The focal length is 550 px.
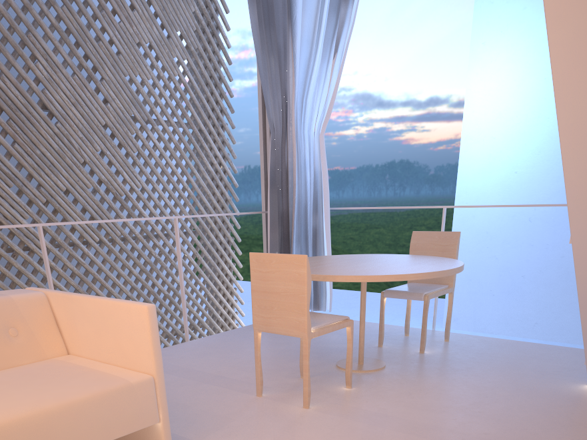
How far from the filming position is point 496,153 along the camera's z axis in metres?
8.43

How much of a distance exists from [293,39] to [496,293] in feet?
21.6

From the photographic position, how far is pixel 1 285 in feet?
10.9

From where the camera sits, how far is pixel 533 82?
322 inches

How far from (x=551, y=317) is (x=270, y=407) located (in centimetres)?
739

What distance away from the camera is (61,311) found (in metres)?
1.33

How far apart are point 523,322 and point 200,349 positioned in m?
7.03

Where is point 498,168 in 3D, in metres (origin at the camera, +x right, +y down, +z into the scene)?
(2.77, -0.61, 8.39)

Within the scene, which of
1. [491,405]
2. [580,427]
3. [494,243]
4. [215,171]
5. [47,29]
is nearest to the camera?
[580,427]

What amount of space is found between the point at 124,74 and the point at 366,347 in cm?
292

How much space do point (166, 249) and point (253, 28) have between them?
147 inches

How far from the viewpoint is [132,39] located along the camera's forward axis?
436 centimetres

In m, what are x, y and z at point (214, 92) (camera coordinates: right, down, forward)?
(-0.63, -0.93, 5.09)

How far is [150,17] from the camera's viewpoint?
4.54m

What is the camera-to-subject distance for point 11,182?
3468 millimetres

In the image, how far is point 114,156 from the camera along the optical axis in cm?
416

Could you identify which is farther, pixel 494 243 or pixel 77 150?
pixel 494 243

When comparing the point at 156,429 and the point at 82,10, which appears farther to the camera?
the point at 82,10

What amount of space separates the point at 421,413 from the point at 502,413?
0.21 metres

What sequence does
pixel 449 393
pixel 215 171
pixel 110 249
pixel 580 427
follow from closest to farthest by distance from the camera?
pixel 580 427 < pixel 449 393 < pixel 110 249 < pixel 215 171

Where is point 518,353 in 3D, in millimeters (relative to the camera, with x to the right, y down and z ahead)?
(819, 458, 1995)

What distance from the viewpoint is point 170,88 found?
183 inches

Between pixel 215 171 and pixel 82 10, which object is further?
pixel 215 171
